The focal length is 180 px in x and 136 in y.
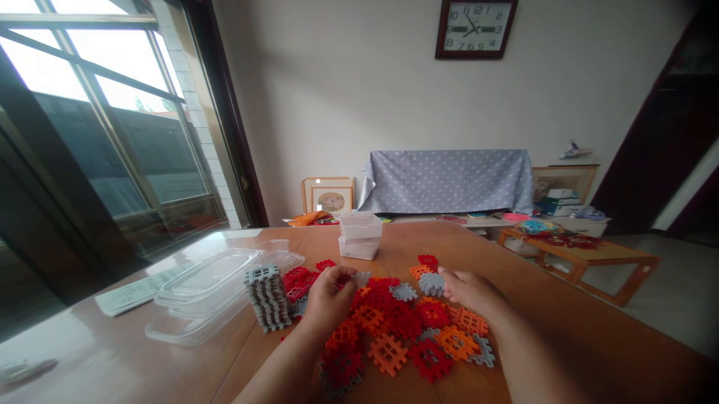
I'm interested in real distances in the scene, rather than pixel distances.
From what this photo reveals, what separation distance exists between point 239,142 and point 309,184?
65.6 cm

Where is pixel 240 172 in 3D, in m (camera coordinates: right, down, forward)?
(-0.918, -0.350, 1.358)

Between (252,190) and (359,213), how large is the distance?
1.351 metres

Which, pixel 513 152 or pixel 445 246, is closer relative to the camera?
pixel 445 246

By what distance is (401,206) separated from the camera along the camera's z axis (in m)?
1.586

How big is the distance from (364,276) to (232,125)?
154.4cm

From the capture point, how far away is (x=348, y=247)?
1.914 ft

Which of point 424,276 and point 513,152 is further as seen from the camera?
point 513,152

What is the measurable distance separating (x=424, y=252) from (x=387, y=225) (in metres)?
0.249

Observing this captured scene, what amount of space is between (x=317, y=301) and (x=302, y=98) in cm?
171.5

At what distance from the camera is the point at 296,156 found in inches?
62.14

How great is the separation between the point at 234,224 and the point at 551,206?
3034 millimetres

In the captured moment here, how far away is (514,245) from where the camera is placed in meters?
1.767

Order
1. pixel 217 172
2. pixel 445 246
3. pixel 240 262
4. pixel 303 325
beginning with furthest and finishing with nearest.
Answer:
1. pixel 217 172
2. pixel 445 246
3. pixel 240 262
4. pixel 303 325

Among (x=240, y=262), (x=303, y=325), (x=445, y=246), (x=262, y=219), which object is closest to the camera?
(x=303, y=325)

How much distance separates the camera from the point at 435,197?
1.592 meters

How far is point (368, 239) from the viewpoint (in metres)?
0.547

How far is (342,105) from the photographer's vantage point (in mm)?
1430

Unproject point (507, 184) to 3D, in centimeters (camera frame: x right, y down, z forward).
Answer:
(128.9, -26.6, 157.9)

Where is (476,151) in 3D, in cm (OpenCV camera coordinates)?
(94.9, -60.8, 147.5)

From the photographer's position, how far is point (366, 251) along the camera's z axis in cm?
57.0

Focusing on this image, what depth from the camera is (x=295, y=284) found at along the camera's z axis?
0.469 m
